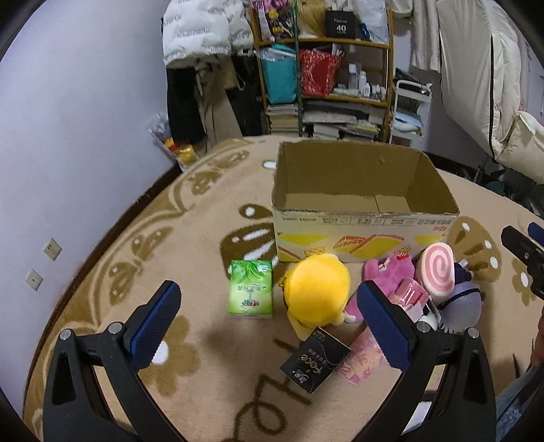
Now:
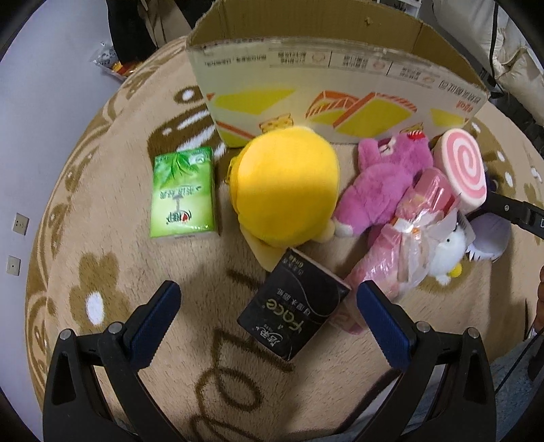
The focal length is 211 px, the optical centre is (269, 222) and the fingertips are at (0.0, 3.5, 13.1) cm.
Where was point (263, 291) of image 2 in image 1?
[299, 351]
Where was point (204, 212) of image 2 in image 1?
[266, 302]
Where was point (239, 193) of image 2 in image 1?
[290, 293]
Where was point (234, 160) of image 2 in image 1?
[288, 273]
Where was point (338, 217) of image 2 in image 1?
[347, 311]
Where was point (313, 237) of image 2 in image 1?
[331, 322]
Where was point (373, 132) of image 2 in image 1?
[376, 254]
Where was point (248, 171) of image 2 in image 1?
[297, 281]
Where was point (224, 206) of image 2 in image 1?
[276, 299]
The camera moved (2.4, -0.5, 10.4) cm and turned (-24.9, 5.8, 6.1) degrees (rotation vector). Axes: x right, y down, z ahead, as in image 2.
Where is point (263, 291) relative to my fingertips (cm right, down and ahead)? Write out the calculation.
In image 1: (299, 351)
Lens distortion: too large to triangulate
Estimated depth ~ 12.4 cm
Right of the camera ~ -0.3 cm
Down from the camera ~ 4.2 cm
Offset = (right, down, depth) - fingertips = (-0.3, 4.2, 12.4) - (0.0, 3.5, 13.1) = (-0.3, 0.7, -0.7) cm
Between the fingers? yes
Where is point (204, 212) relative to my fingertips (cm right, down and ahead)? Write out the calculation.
In image 1: (266, 302)
Lens distortion: too large to triangulate
Estimated depth ~ 14.6 cm
Right of the camera ~ -4.7 cm
Down from the camera ~ -0.7 cm
Offset = (right, down, depth) - fingertips = (-4.7, -0.7, 14.6) - (0.0, 3.5, 13.1) = (-4.7, -4.2, 1.5) cm
Between the fingers? no
